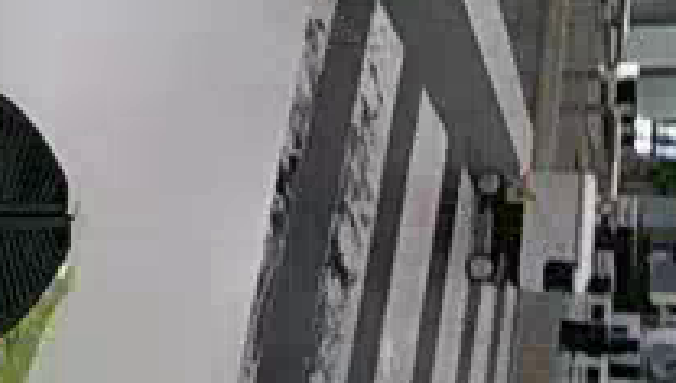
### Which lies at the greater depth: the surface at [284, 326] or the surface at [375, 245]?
the surface at [375, 245]

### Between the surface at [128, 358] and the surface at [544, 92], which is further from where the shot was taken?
the surface at [544, 92]

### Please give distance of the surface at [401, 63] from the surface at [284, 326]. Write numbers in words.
one hundred forty-six centimetres

